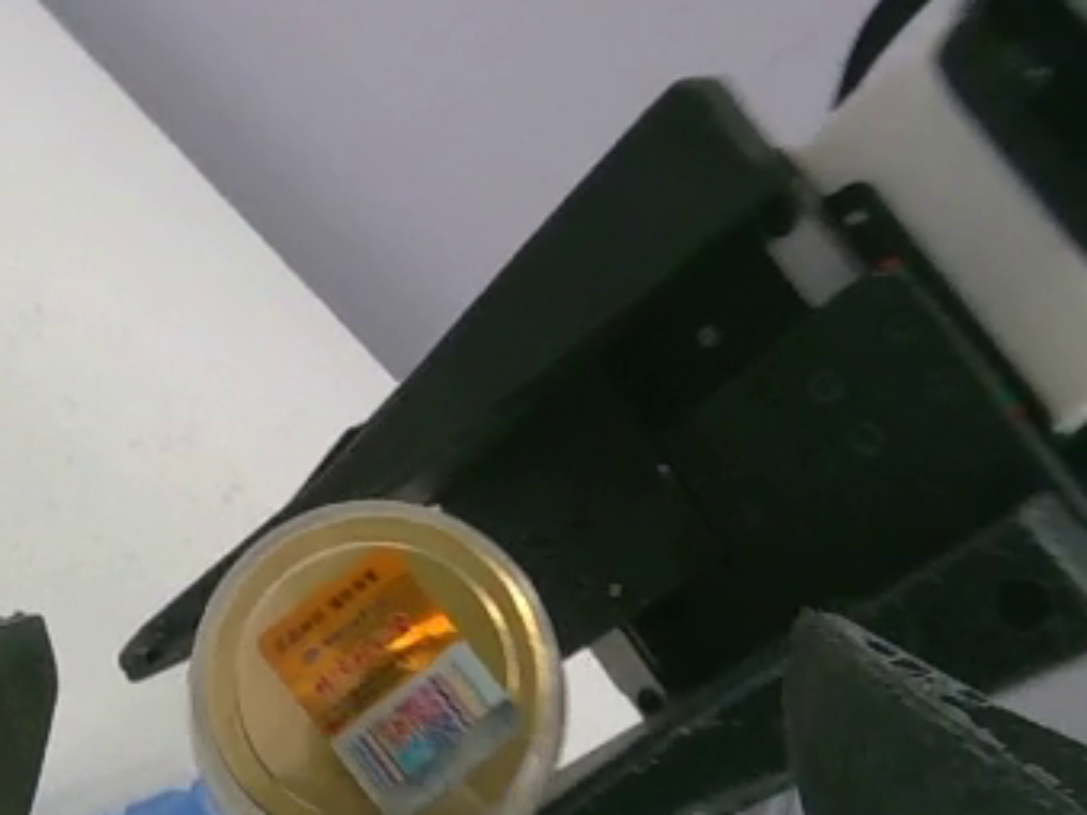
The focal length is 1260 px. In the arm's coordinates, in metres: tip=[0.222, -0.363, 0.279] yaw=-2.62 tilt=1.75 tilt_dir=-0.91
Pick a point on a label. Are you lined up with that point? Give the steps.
Label: at (386, 672)
Going straight down, the gripper lands at: (412, 643)
Offset right in the image ≈ -0.008 m
Offset up in the image ≈ -0.014 m
Image right, in the arm's axes = (cos(yaw), sin(yaw)) = (cos(-2.62), sin(-2.62)) = (-0.867, -0.498)
Image up, in the arm's axes = (-sin(yaw), cos(yaw)) = (0.498, -0.867)
Move = offset right · image right + offset up · image up = -0.008 · (-0.867, -0.498) + (-0.014) · (0.498, -0.867) = (0.000, 0.016) m
Target = tip + move = (0.222, -0.363) + (0.000, 0.016) = (0.222, -0.347) m
Distance to move = √(0.000² + 0.016²) = 0.016 m
Lined up (within 0.02 m)? 0.016 < 0.02, so yes
